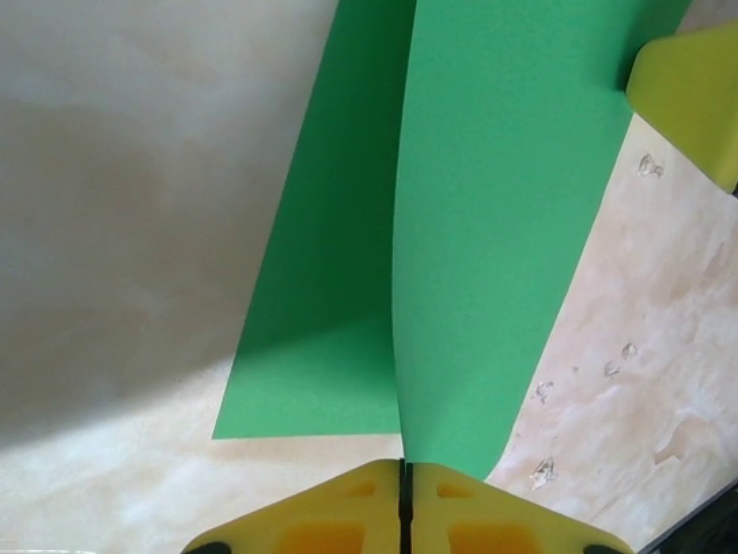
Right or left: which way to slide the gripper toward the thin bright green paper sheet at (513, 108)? The answer is right.
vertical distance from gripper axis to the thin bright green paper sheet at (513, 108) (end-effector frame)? 56 mm up relative to the gripper axis.
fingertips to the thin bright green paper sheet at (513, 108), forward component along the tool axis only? About 61 mm, forward only.
